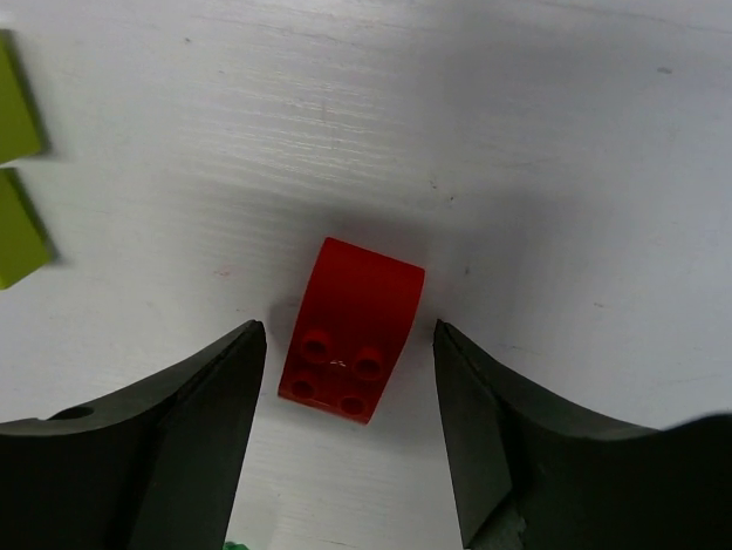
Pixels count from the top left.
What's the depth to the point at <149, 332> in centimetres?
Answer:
16.7 cm.
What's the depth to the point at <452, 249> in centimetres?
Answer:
13.4 cm.
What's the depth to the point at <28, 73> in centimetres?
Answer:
12.6 cm.
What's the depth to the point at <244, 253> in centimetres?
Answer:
14.5 cm.
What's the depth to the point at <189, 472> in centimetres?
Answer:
8.6 cm.
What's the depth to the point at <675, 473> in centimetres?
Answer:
3.8 cm.
